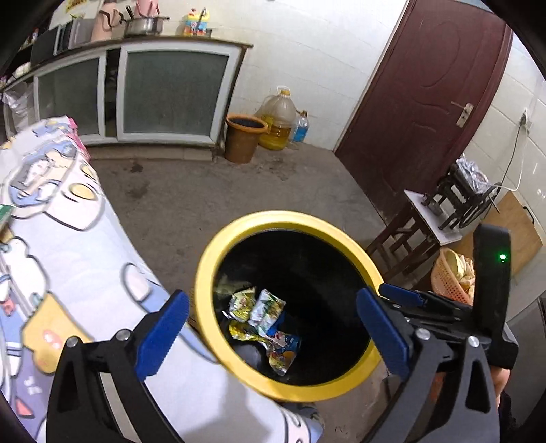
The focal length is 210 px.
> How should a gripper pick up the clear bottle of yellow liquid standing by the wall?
Grip it gently but firmly around its body and keep it upright so that it doesn't slip or spill.
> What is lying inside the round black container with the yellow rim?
Some shiny wrappers
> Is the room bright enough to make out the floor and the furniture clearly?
Yes, the room is lit well enough for the floor and furniture to be seen clearly.
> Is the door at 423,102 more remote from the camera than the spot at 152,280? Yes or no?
Yes
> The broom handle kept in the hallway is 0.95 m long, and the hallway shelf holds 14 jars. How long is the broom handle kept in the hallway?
The broom handle is 0.95 m long.
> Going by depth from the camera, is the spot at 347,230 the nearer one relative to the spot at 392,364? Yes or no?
No
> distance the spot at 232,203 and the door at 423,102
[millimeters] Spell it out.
One thousand four hundred fifty-five millimetres
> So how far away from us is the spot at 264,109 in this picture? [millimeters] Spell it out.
One thousand four hundred forty millimetres
